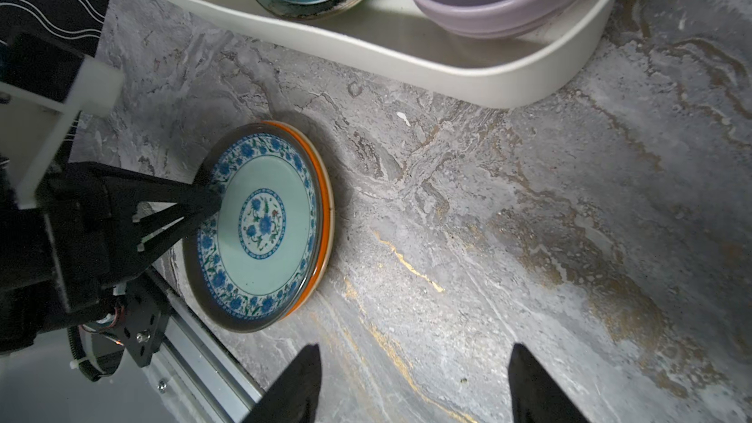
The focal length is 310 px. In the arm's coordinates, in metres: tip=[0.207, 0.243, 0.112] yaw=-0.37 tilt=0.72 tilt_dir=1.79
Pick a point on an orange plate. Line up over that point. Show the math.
Orange plate: at (297, 134)
Where the gripper would land: (483, 293)
Gap right in the image ≈ -0.137 m
Gap up in the image ≈ 0.105 m
Image right, in the arm's axes = (cos(yaw), sin(yaw)) = (cos(-0.37), sin(-0.37)) = (0.932, -0.362)
Image up, in the arm's axes = (-sin(yaw), cos(yaw)) = (0.362, 0.932)
Move = gap right × image right + gap up × image up = -0.137 × (0.932, -0.362) + 0.105 × (0.362, 0.932) = (-0.090, 0.147) m
Target = tip + move = (0.207, 0.243) + (-0.090, 0.147) = (0.117, 0.390) m
Length of the move = √((-0.090)² + 0.147²) = 0.172 m
Lined up before moving (within 0.02 m)? 0.172 ≥ 0.02, so no
